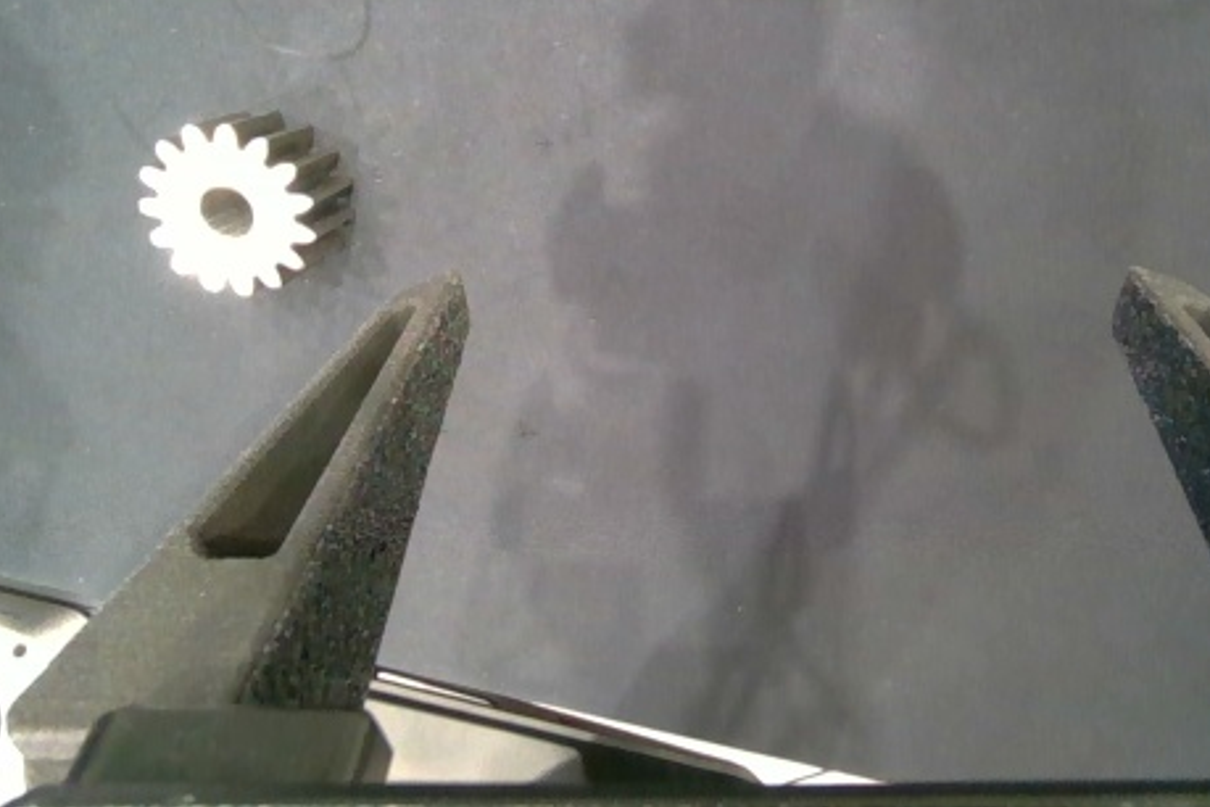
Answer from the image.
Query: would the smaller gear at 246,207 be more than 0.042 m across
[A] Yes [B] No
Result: A
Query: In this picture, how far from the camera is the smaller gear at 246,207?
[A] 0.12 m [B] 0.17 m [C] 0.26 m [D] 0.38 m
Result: C
